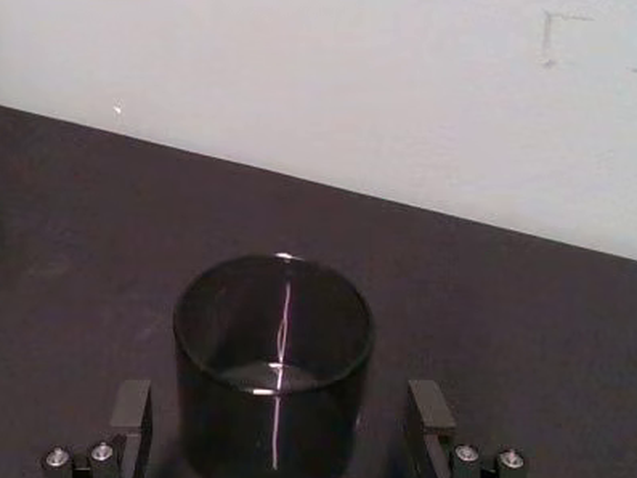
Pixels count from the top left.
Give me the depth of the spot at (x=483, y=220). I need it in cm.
~38.6 centimeters.
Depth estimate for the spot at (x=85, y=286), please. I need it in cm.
~30.3 centimeters.
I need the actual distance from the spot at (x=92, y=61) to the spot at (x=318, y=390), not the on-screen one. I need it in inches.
~12.6 inches.
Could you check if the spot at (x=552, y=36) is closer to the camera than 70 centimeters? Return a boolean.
True
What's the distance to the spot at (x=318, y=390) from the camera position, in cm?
~18.7 centimeters.
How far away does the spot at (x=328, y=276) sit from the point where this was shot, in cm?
~23.9 centimeters.
